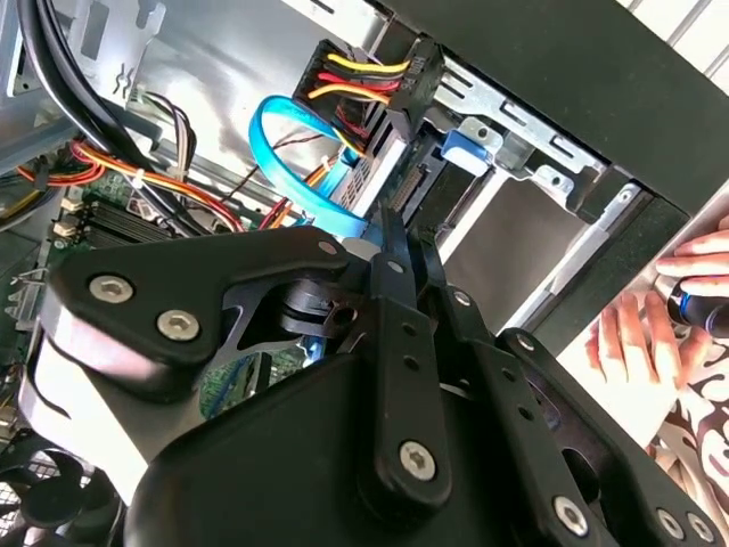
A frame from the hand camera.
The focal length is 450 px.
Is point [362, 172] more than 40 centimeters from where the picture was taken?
No
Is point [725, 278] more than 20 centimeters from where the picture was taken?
Yes
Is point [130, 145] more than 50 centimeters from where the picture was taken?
No
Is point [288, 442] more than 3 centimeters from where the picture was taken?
Yes
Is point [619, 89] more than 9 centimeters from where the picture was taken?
Yes
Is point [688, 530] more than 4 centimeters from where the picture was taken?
Yes
